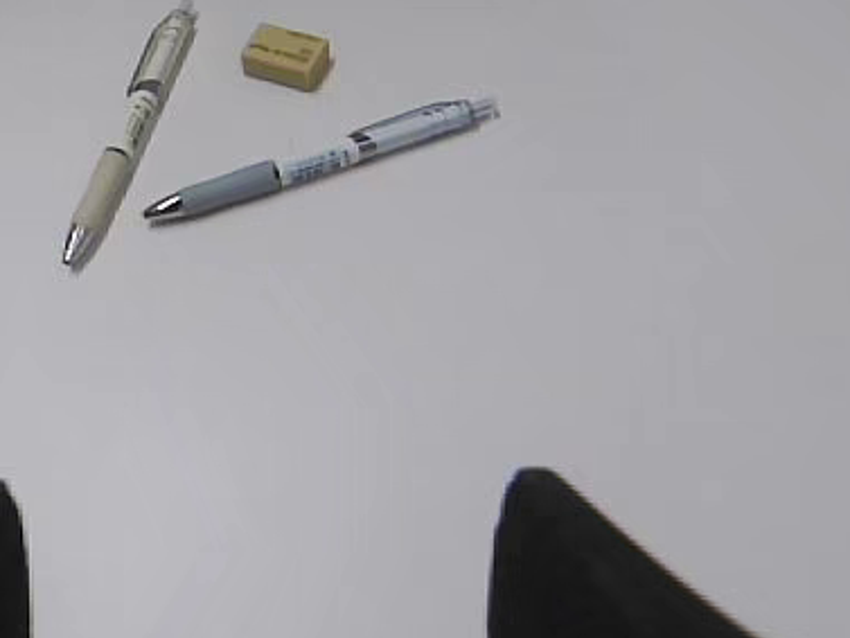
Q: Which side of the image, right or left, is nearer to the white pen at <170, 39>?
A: left
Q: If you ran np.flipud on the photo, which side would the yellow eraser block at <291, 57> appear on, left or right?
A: left
